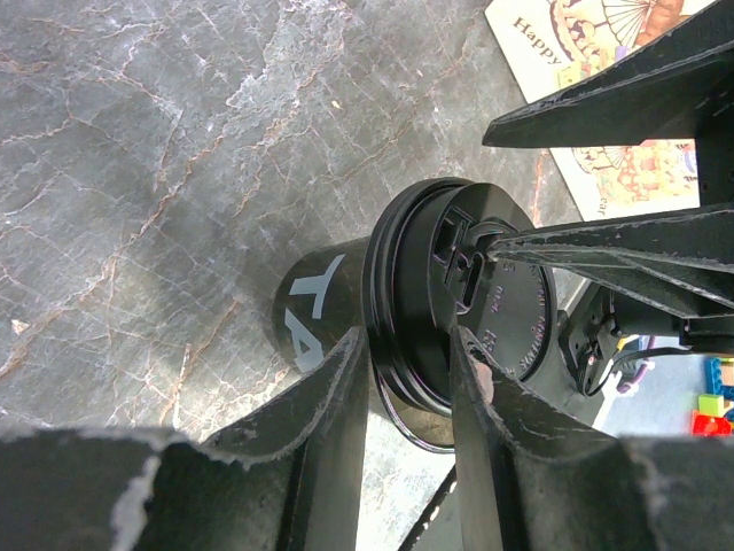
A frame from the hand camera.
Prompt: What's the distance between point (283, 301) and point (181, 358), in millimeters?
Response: approximately 46 millimeters

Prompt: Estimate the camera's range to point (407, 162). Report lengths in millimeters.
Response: approximately 294 millimeters

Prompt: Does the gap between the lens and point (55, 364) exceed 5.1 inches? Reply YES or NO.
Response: YES

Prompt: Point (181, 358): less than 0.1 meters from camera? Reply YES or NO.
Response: NO

